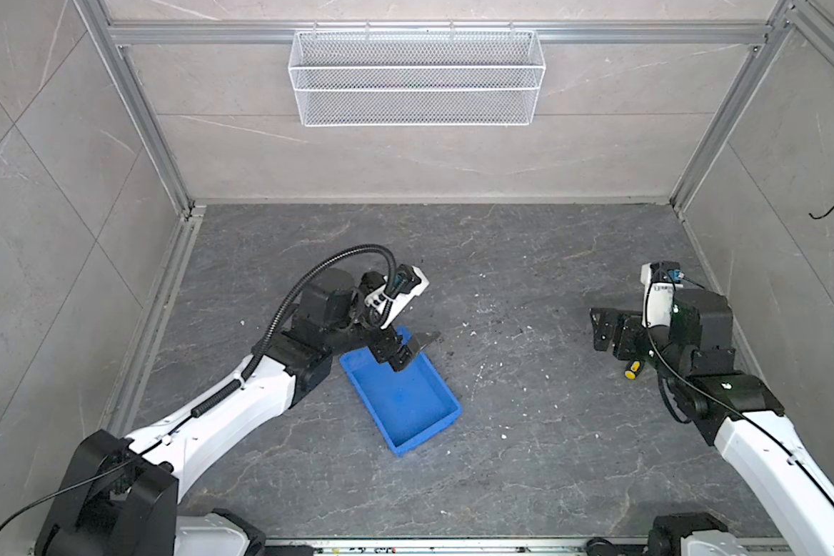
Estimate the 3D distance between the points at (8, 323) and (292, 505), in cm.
49.1
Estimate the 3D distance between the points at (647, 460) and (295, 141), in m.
0.913
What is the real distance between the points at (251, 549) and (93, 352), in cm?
49.0
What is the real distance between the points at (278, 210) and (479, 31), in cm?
60.3
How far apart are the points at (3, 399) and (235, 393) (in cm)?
44.6
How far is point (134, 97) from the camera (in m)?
1.016
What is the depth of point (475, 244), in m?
1.161
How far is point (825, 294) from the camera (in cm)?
86.4
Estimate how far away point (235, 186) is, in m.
1.239
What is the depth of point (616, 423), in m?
0.899
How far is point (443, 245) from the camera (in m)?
1.156
